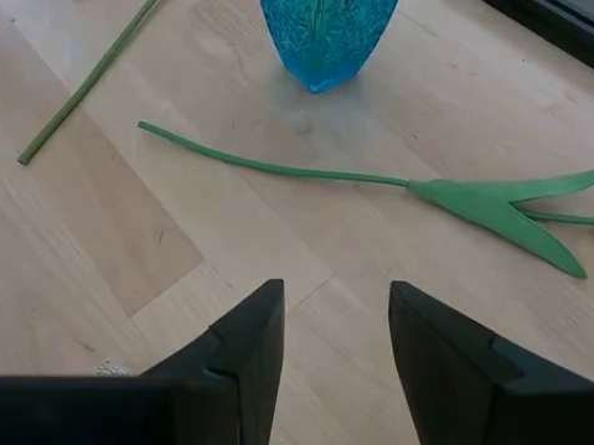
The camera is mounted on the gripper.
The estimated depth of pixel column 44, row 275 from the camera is 212 mm.
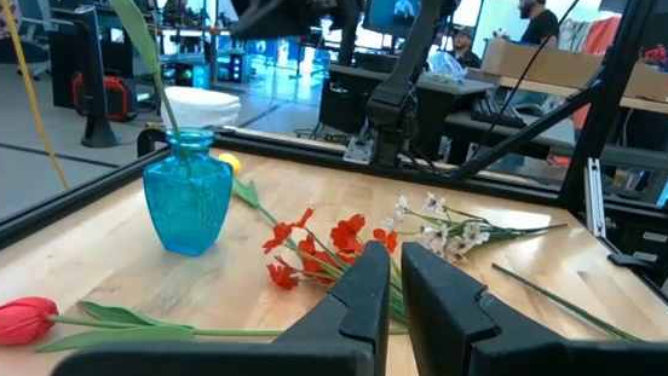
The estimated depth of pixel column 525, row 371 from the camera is 40 mm.
